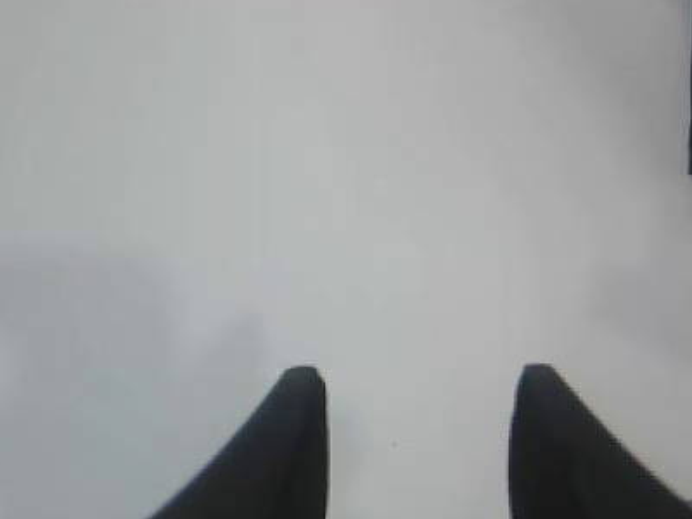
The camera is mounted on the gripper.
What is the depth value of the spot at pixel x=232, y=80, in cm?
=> The camera is 49.7cm from the spot at pixel x=232, y=80.
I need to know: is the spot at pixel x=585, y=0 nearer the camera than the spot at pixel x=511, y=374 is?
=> no
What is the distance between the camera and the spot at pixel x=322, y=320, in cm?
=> 39.6cm, roughly.
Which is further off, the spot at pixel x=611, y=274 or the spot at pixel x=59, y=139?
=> It's the spot at pixel x=59, y=139.
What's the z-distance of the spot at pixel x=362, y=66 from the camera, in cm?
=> 49.0cm, roughly.
